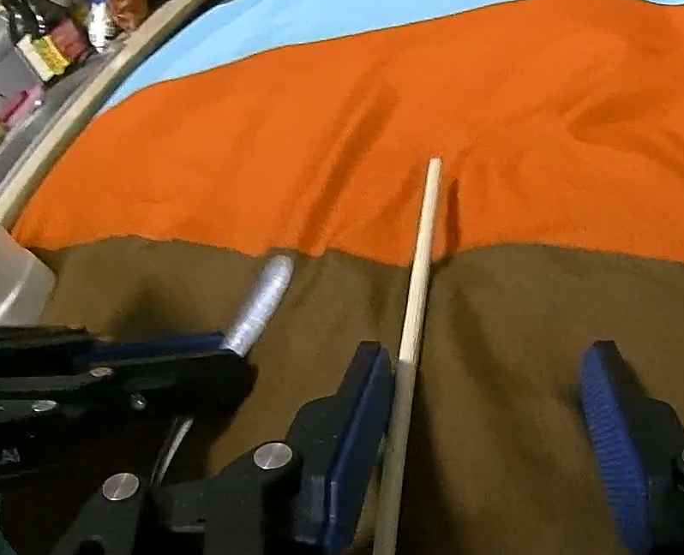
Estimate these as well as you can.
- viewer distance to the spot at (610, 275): 0.13 metres
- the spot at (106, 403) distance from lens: 0.14 metres
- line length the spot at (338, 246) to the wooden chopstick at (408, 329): 0.05 metres
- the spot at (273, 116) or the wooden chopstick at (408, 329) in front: the wooden chopstick at (408, 329)
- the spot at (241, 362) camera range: 0.17 metres
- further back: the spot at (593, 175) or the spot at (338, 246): the spot at (338, 246)
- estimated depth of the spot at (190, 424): 0.17 metres
